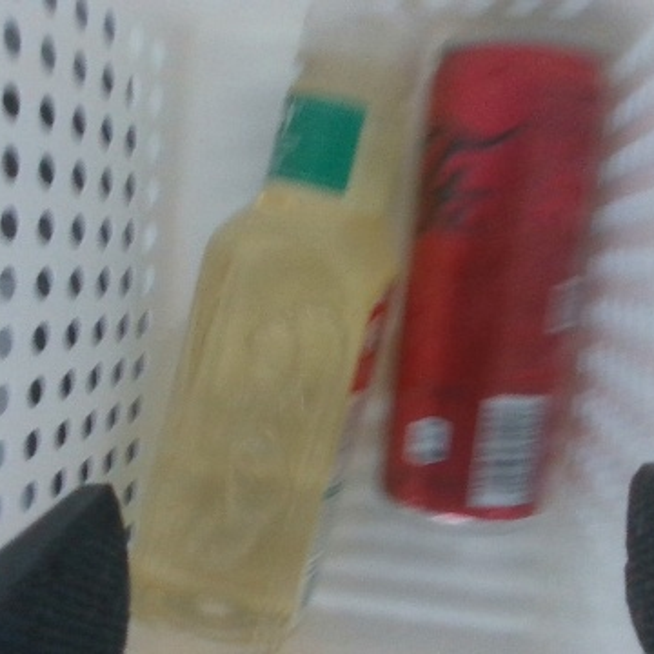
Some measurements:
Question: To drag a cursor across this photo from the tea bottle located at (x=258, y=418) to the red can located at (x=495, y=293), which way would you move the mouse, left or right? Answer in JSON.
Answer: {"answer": "right"}

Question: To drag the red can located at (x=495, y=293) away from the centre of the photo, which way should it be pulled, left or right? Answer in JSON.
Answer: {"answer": "right"}

